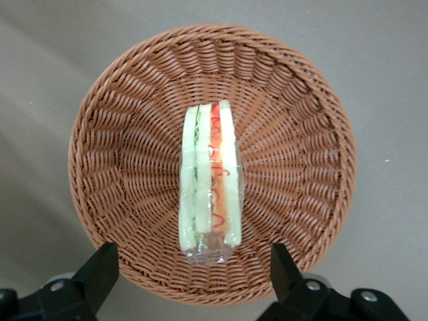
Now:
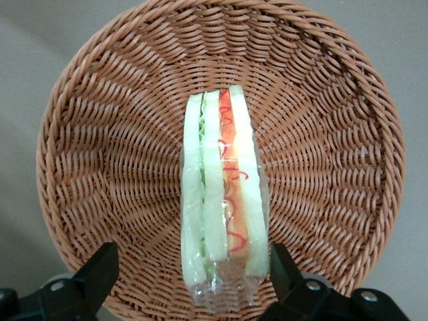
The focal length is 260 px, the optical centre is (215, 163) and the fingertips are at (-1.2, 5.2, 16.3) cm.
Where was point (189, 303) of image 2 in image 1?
[187, 273]
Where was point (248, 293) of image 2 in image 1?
[226, 257]
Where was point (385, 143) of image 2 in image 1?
[340, 148]
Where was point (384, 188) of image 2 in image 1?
[340, 184]
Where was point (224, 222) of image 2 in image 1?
[209, 206]
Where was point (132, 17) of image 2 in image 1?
[143, 48]
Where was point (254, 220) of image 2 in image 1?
[231, 205]
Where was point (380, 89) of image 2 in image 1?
[337, 106]
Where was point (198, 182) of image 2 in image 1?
[192, 177]
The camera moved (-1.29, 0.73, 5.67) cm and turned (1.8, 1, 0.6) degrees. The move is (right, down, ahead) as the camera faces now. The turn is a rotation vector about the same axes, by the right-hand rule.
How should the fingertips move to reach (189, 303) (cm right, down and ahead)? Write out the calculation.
In image 1: (187, 273)
Lens distortion: small
Corrected for the turn = (187, 273) rotated by (-1.8, -1, -0.6) degrees = (183, 283)
Shift in y = 283 - 303 = -20 px
Pixels from centre = 283 - 163 = 120 px
Depth = (focal length * move down - pixels from centre * move ahead) / shift = (260 * 0.73 - 120 * 5.67) / (-20) = (189.8 - 680.4) / (-20) = -490.6 / (-20) = 24.5 cm
Right of the camera = (x - centre x) * depth / focal length = (189 - 215) * 24.5 / 260 = -2.5 cm
Down from the camera = (y - centre y) * depth / focal length = (303 - 163) * 24.5 / 260 = 13.2 cm
Offset = (right, down, depth) - fingertips = (-2.5, 13.2, 24.5) - (-1.2, 5.2, 16.3) = (-1.3, 8.0, 8.2) cm
Between the fingers? no
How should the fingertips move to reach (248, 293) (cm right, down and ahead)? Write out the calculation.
In image 1: (226, 257)
Lens distortion: small
Corrected for the turn = (226, 257) rotated by (-1.8, -1, -0.6) degrees = (223, 266)
Shift in y = 266 - 293 = -27 px
Pixels from centre = 266 - 163 = 103 px
Depth = (focal length * move down - pixels from centre * move ahead) / shift = (260 * 0.73 - 103 * 5.67) / (-27) = (189.8 - 584.01) / (-27) = -394.21 / (-27) = 14.6 cm
Right of the camera = (x - centre x) * depth / focal length = (248 - 215) * 14.6 / 260 = 1.9 cm
Down from the camera = (y - centre y) * depth / focal length = (293 - 163) * 14.6 / 260 = 7.3 cm
Offset = (right, down, depth) - fingertips = (1.9, 7.3, 14.6) - (-1.2, 5.2, 16.3) = (3.1, 2.1, -1.7) cm
Between the fingers? no
